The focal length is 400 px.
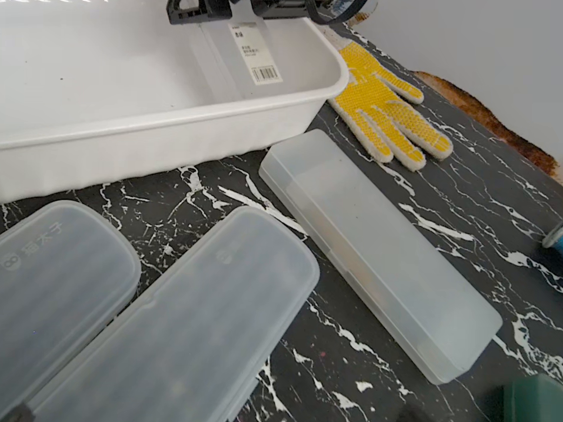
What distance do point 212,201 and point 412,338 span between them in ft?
0.538

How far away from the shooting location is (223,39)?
1.051ft

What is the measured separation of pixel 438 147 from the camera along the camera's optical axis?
0.445 meters

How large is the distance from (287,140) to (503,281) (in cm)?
21.8

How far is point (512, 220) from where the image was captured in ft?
1.430

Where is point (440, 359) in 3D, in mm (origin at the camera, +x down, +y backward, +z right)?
(88, -272, 98)

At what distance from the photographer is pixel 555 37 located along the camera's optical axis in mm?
538

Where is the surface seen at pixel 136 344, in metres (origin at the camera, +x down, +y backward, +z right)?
(0.067, -0.204, -0.079)

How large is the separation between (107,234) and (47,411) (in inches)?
3.64

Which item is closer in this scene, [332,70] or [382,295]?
[382,295]

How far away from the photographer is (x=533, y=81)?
22.30 inches

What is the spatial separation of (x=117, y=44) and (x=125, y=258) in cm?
21.4

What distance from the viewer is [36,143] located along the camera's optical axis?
0.180 metres

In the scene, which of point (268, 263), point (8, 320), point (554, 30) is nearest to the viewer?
point (8, 320)

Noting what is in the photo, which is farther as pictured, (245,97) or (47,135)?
(245,97)

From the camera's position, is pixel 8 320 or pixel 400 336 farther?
pixel 400 336

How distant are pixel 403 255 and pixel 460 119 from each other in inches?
11.53

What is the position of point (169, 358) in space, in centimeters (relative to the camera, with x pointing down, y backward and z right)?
(7.4, -20.8, -6.2)

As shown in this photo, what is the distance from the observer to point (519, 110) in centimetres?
58.8

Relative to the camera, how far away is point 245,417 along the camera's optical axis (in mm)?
219

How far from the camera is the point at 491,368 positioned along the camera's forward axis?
31.5 centimetres

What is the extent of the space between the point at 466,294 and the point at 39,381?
0.911 feet

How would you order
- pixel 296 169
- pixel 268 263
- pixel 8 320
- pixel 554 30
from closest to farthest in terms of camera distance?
pixel 8 320 → pixel 268 263 → pixel 296 169 → pixel 554 30
